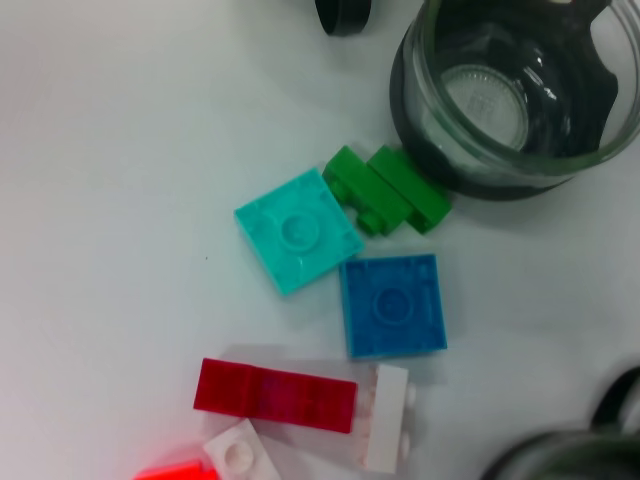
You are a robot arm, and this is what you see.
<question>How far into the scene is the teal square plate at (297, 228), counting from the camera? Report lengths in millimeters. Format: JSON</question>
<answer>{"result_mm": 196}</answer>
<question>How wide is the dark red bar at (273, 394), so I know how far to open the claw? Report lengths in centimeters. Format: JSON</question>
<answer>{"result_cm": 1.5}</answer>
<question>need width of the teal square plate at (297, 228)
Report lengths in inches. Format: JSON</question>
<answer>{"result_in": 1.3}</answer>
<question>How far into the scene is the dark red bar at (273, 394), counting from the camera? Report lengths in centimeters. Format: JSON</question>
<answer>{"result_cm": 18.4}</answer>
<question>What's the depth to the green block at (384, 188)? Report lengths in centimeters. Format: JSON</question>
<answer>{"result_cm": 20.0}</answer>
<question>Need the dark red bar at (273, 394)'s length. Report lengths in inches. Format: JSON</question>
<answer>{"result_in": 1.9}</answer>
